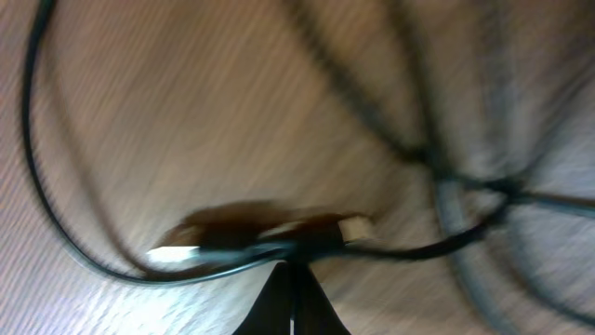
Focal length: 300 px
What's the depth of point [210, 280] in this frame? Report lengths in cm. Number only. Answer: 10.4
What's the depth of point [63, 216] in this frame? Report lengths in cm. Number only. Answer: 10.9
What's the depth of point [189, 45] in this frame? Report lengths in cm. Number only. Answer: 9.6
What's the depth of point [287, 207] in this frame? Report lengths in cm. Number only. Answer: 9.8
